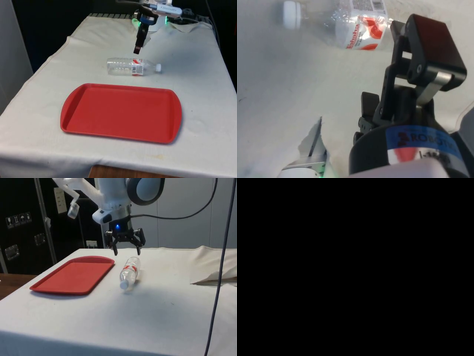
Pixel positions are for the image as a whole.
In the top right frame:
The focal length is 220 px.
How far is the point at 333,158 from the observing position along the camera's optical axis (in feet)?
2.03

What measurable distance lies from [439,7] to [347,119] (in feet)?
0.94

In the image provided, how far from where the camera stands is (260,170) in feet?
1.83

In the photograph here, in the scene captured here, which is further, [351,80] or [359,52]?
[351,80]

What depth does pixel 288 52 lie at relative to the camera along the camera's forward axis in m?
0.34

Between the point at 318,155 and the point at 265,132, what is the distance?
6.96 inches

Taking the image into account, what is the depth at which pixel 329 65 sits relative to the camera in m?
0.38

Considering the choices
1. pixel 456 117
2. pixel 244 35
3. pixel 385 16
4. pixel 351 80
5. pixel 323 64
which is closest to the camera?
pixel 385 16

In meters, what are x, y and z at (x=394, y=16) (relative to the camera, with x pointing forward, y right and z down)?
(0.283, 0.048, -0.096)

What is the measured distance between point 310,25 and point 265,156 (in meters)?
0.37

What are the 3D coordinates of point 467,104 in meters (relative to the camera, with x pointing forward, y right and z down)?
(0.600, 0.293, 0.030)

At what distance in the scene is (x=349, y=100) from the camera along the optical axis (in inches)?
18.17

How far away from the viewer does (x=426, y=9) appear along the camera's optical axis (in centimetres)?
34.5

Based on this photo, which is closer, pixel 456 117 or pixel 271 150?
pixel 271 150

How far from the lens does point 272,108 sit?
417 mm

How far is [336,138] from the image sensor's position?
1.806ft
